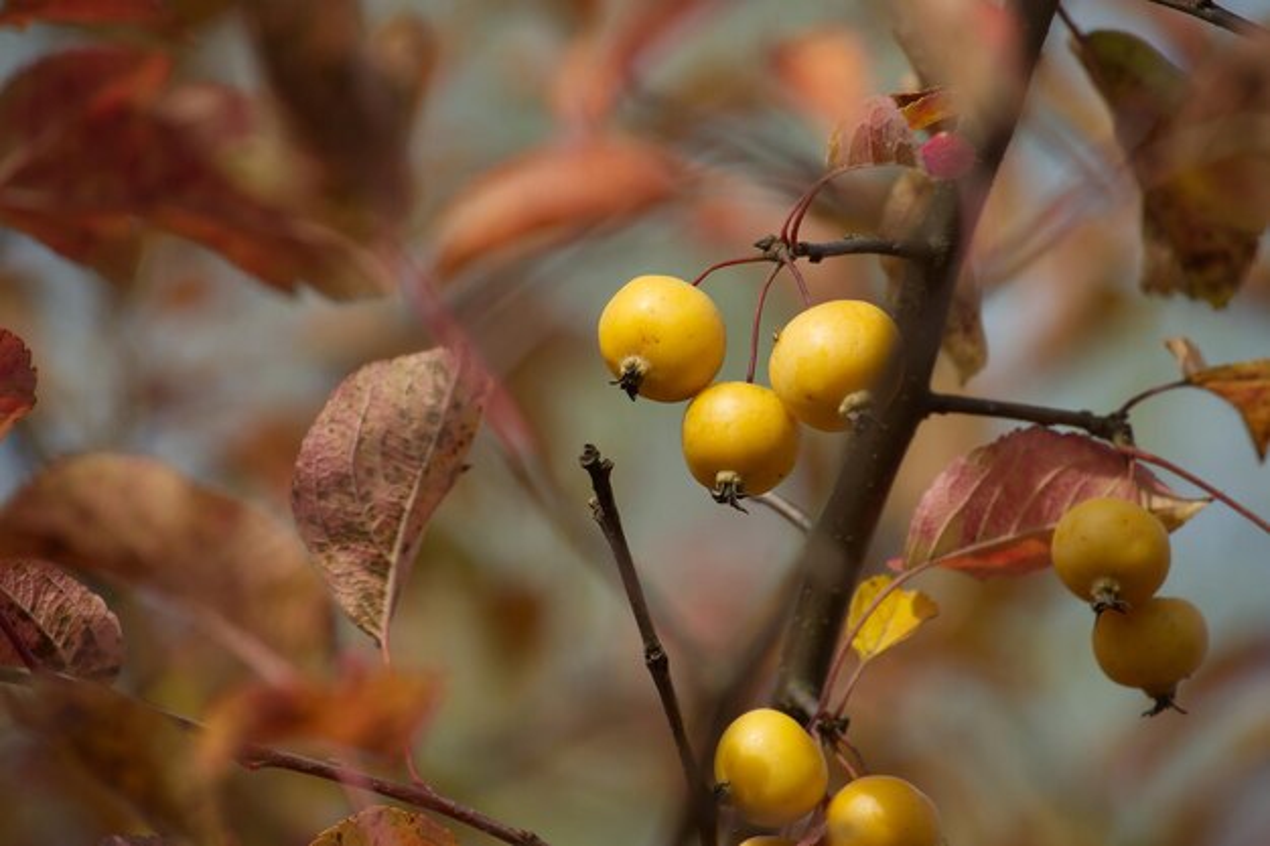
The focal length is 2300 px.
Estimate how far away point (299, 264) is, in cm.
43.0
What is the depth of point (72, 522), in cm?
33.9
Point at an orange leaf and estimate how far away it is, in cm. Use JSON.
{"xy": [384, 473], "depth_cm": 34.7}
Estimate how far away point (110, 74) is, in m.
0.408
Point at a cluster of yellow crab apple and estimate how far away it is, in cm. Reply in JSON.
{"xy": [745, 412], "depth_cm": 32.8}
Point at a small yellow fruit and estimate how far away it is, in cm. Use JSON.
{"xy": [834, 362], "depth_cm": 32.2}
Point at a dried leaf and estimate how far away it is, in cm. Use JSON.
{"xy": [1025, 500], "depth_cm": 35.5}
